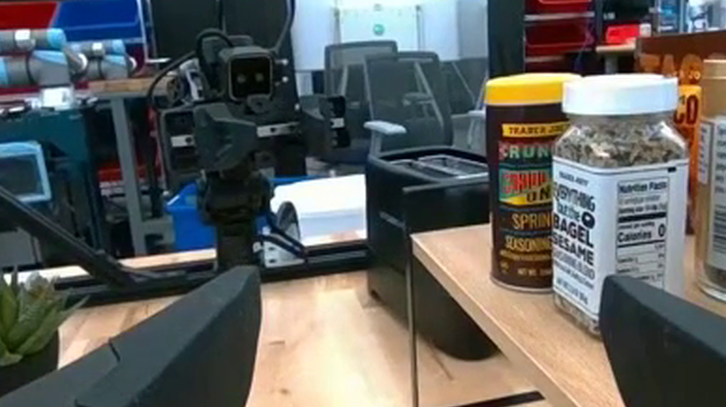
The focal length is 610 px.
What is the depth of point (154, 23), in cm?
381.5
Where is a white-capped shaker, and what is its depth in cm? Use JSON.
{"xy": [616, 199], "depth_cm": 23.7}
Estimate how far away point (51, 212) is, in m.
2.431
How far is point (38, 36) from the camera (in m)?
2.576
